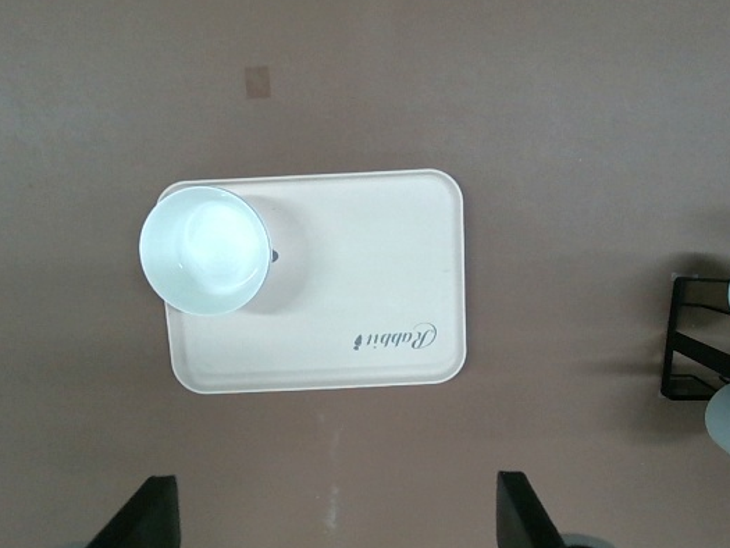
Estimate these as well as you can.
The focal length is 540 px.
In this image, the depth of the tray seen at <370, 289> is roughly 22.0 inches.
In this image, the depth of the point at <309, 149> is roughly 21.3 inches.
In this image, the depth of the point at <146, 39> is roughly 20.8 inches.
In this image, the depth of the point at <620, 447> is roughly 22.9 inches.
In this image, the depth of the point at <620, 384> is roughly 22.5 inches.
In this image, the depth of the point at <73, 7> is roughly 20.6 inches.
